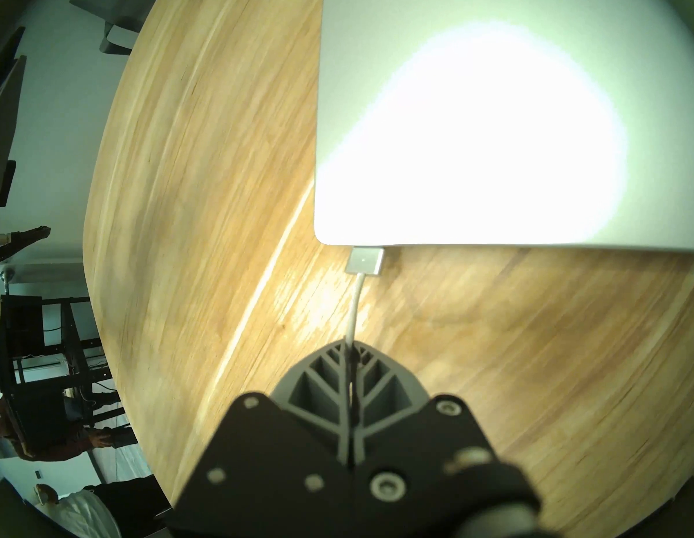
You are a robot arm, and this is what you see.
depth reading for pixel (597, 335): 0.090 metres
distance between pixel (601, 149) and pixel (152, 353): 0.388 metres
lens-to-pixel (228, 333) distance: 0.207 metres
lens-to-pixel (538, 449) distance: 0.100 metres
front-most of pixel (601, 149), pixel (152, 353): pixel (601, 149)
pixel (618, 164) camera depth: 0.073 metres
